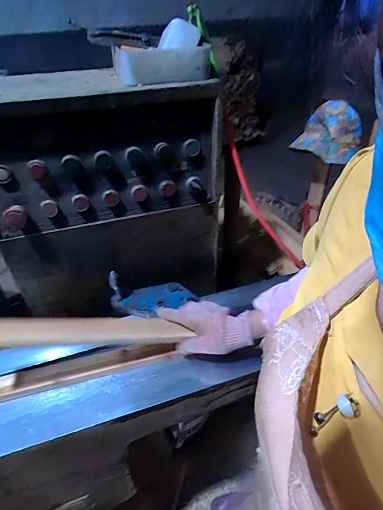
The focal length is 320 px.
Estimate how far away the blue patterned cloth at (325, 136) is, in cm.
104.4
